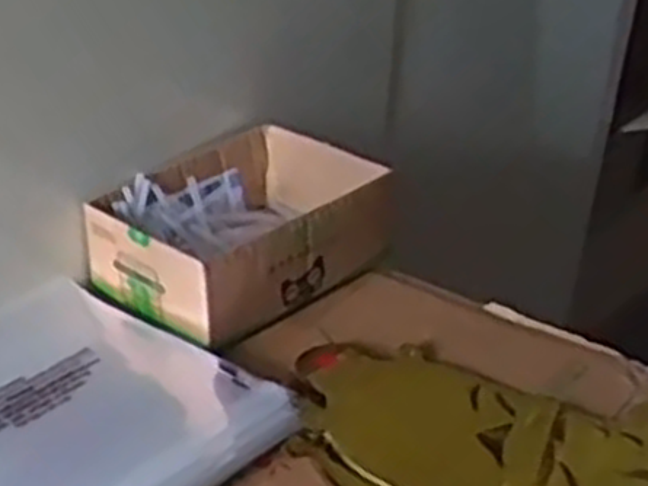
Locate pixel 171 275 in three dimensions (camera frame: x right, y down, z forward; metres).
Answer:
(-0.099, 0.021, 0.689)

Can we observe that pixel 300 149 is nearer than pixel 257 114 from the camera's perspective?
Yes

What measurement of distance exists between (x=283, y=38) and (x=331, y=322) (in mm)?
315

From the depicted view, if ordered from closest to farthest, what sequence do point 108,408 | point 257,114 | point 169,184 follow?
point 108,408, point 169,184, point 257,114

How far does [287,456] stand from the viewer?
0.621 meters

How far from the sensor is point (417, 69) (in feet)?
3.847

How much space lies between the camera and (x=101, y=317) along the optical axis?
74.7cm

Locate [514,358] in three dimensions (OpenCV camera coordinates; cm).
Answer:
(12.3, 7.7, 72.8)

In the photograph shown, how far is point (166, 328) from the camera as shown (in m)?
0.703

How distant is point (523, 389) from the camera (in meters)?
0.699

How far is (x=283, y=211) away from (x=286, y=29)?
0.185 metres

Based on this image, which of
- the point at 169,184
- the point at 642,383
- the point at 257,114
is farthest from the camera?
the point at 257,114

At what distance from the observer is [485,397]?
67.2 cm

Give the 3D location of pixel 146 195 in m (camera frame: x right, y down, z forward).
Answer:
(-0.126, -0.034, 0.752)

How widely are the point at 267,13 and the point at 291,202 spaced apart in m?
0.185

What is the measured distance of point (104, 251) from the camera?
0.735m

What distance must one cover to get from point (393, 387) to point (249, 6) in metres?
0.392

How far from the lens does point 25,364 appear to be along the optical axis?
27.72 inches

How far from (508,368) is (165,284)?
23.0 cm

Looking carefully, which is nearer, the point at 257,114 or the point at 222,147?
the point at 222,147

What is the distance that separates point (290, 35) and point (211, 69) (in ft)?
0.252

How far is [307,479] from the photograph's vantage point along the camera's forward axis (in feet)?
1.977
